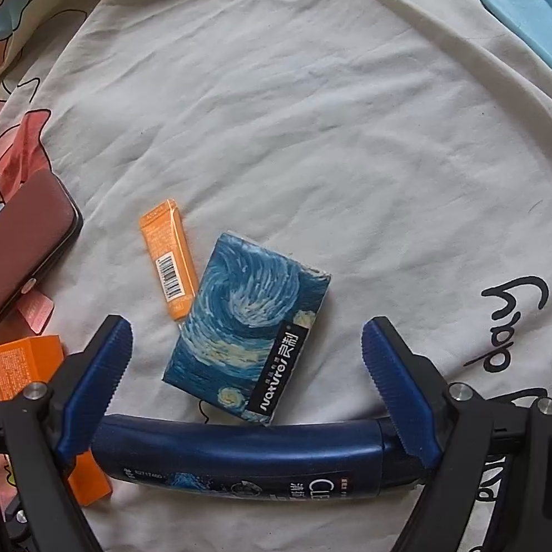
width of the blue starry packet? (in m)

Approximately 0.044 m

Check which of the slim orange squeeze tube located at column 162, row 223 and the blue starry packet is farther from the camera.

The slim orange squeeze tube

